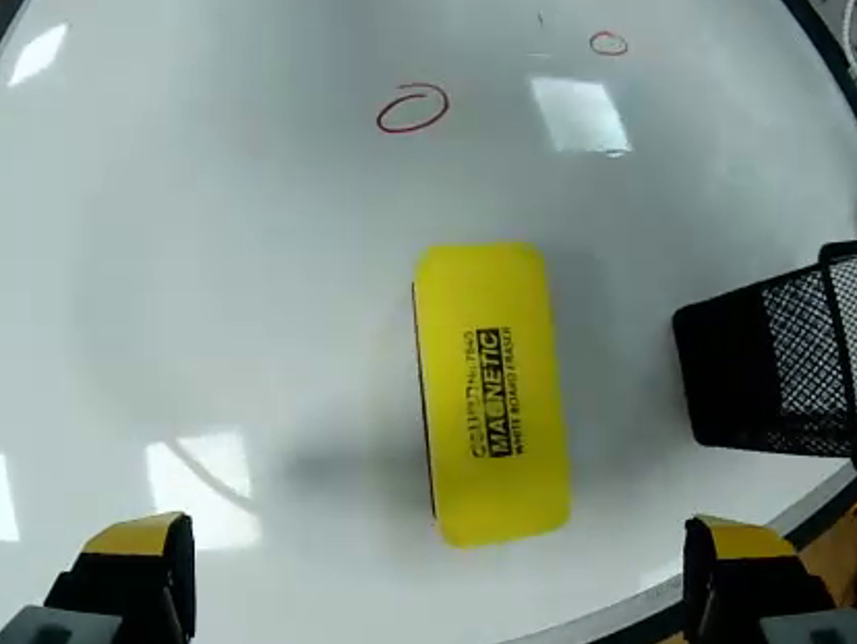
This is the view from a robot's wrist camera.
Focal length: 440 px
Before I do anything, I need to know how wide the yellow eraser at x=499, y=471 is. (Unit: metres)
0.05 m

